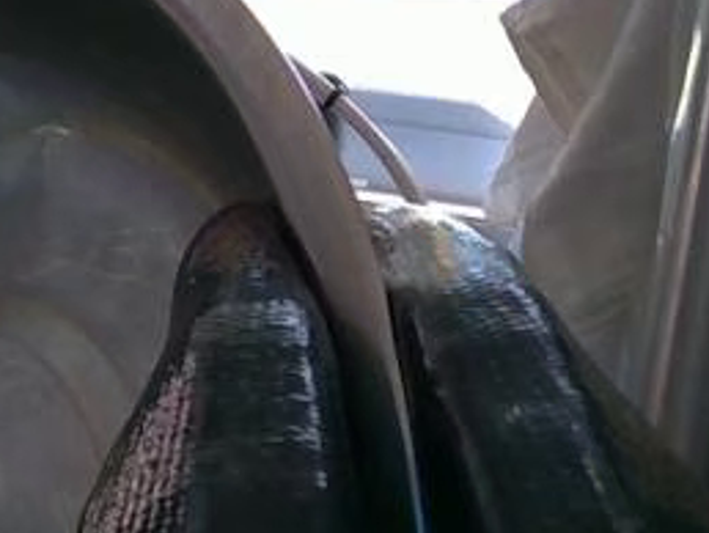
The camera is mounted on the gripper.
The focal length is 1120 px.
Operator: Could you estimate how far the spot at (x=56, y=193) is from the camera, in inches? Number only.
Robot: 6.3
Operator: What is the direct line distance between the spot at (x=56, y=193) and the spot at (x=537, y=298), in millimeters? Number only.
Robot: 101
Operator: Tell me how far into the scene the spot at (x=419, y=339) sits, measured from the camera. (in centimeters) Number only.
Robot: 7.4
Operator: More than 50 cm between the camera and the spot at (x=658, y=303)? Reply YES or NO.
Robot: NO
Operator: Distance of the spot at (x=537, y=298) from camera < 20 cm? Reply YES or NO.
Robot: YES
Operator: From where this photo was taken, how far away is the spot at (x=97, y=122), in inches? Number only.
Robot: 6.0
